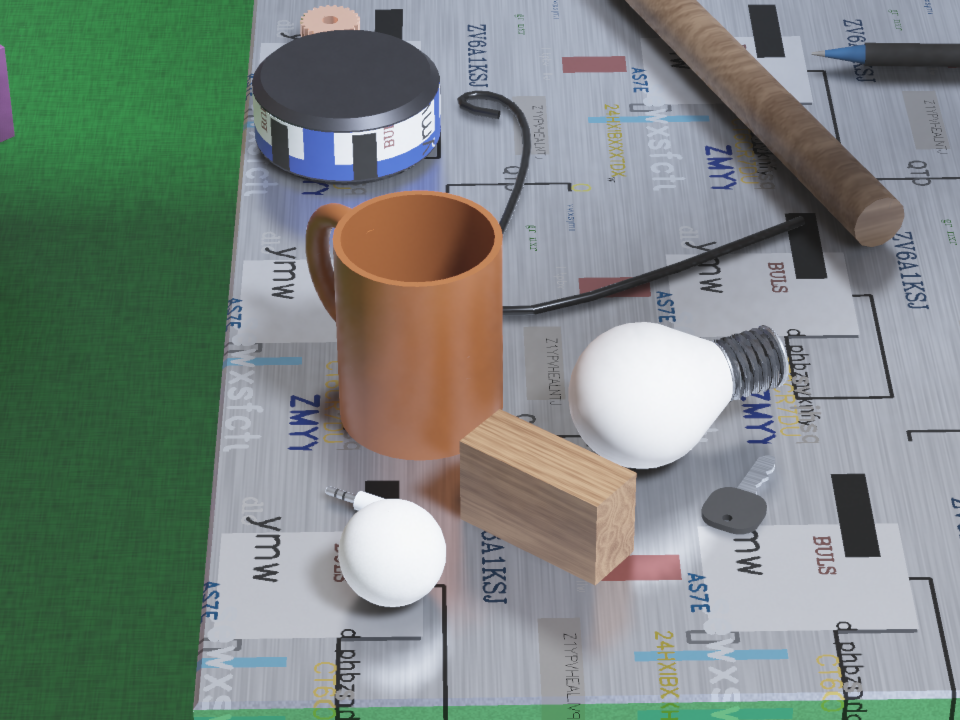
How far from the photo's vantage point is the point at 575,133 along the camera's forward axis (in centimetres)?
137.3

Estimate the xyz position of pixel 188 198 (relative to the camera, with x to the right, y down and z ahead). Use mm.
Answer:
(-241, -134, 2469)

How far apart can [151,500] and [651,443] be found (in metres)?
1.057

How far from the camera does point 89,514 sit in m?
2.143

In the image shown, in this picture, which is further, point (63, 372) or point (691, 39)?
point (63, 372)

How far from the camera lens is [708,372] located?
1155 millimetres

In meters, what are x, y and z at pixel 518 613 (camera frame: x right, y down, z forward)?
(0.014, 0.094, 1.108)

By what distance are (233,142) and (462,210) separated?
1.379 meters

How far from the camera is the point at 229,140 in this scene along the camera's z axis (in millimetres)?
2540

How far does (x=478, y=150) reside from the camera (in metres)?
1.361

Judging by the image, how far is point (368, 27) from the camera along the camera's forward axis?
4.757 feet

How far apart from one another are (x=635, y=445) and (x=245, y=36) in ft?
5.211

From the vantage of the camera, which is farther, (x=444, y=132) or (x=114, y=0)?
(x=114, y=0)

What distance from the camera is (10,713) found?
6.492ft

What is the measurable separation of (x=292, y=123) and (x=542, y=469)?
0.275m

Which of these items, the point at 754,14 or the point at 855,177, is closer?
the point at 855,177

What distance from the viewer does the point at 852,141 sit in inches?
53.78
